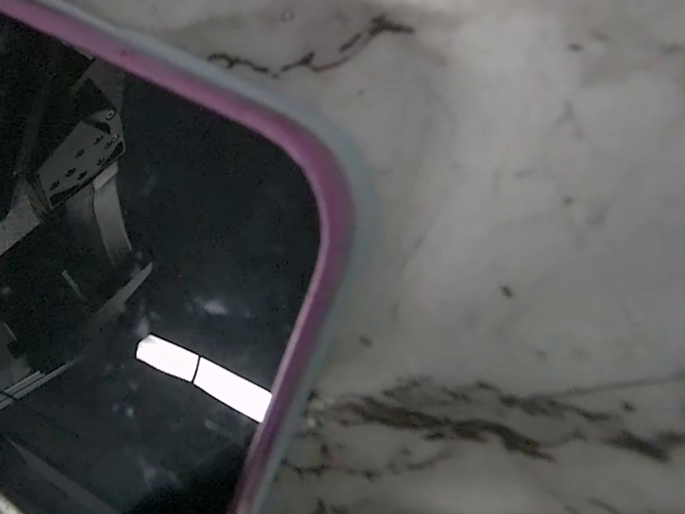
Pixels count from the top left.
Prompt: What depth does the camera see the pale grey phone case @ (x=355, y=179) at in centimetres?
Response: 9.2 cm

Prompt: Tell me the distance from the viewpoint to the spot at pixel (x=498, y=274). I need it in centimetres.
Response: 9.1 cm

Prompt: What's the z-distance of the spot at pixel (x=266, y=78) from the camera in centimetres?
Response: 9.2 cm

